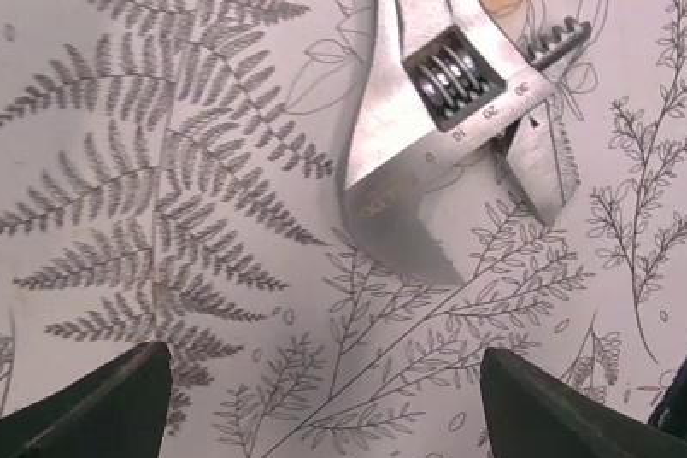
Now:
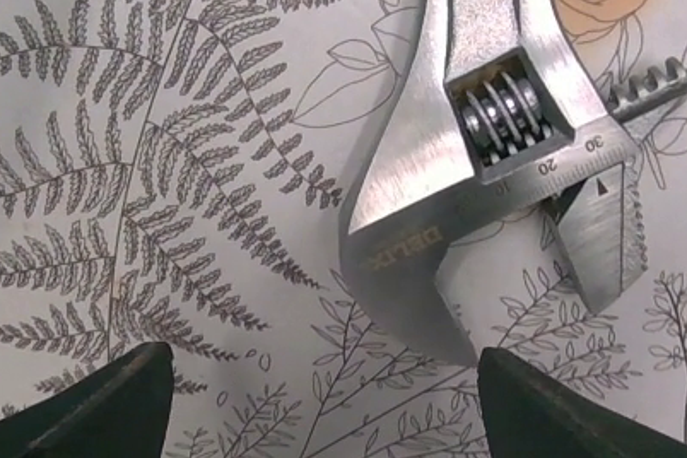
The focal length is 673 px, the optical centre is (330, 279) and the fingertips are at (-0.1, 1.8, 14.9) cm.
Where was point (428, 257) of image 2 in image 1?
[409, 202]
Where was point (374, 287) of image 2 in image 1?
[371, 231]
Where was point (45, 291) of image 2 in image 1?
[96, 287]
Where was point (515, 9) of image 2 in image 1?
out of view
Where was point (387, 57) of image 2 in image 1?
[352, 49]
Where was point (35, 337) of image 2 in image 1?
[91, 329]
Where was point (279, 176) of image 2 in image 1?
[280, 158]
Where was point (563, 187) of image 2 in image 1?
[504, 126]
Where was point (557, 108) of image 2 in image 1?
[490, 66]
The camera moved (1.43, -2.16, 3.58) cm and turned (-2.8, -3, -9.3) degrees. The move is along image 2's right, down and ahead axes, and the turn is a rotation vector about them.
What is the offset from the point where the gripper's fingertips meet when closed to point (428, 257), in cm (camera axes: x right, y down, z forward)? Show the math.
Same point in image 1: (409, 202)
Lens distortion: small
Corrected for the turn = (409, 202) rotated by (2.8, 3, 9.3) degrees = (460, 185)
Parallax in y = 185 - 257 = -72 px
Pixels from centre = 185 - 279 = -94 px
Depth = (focal length × move down - pixels from centre × move ahead) / parallax = (673 × (-2.16) - (-94) × 3.58) / (-72) = (-1453.68 - (-336.52)) / (-72) = -1117.16 / (-72) = 15.5 cm
Right of the camera = (x - centre x) × depth / focal length = (428 - 330) × 15.5 / 673 = 2.3 cm
Down from the camera = (y - centre y) × depth / focal length = (257 - 279) × 15.5 / 673 = -0.5 cm
From the fingertips = (right, down, depth) - fingertips = (2.3, -0.5, 15.5) - (-0.1, 1.8, 14.9) = (2.4, -2.3, 0.6) cm
Between the fingers? no
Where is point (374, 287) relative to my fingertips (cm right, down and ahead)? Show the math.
Same point in image 1: (371, 231)
Lens distortion: small
Corrected for the turn = (371, 231) rotated by (2.8, 3, 9.3) degrees = (417, 208)
Parallax in y = 208 - 287 = -79 px
Pixels from centre = 208 - 279 = -71 px
Depth = (focal length × move down - pixels from centre × move ahead) / parallax = (673 × (-2.16) - (-71) × 3.58) / (-79) = (-1453.68 - (-254.18)) / (-79) = -1199.5 / (-79) = 15.2 cm
Right of the camera = (x - centre x) × depth / focal length = (374 - 330) × 15.2 / 673 = 1.0 cm
Down from the camera = (y - centre y) × depth / focal length = (287 - 279) × 15.2 / 673 = 0.2 cm
From the fingertips = (right, down, depth) - fingertips = (1.0, 0.2, 15.2) - (-0.1, 1.8, 14.9) = (1.1, -1.6, 0.3) cm
Between the fingers? maybe
